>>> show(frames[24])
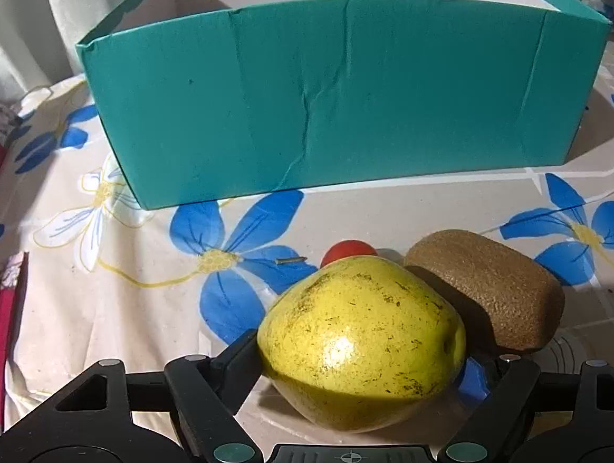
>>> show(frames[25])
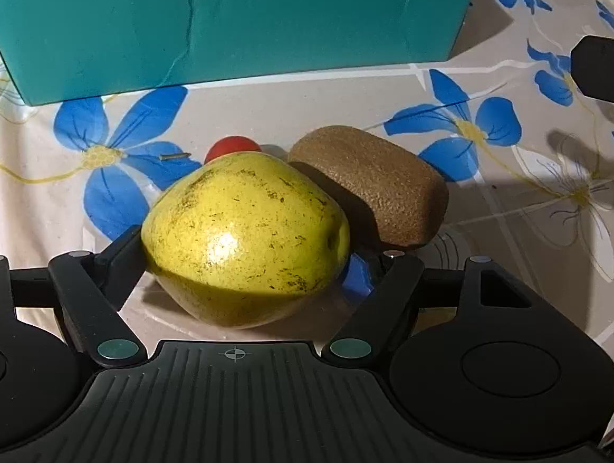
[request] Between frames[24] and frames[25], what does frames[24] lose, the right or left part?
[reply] right
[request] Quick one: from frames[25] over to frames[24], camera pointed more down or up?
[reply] up
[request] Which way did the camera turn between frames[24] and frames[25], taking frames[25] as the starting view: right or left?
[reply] left
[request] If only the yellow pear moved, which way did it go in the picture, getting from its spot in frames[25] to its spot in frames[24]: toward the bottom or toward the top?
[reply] toward the bottom
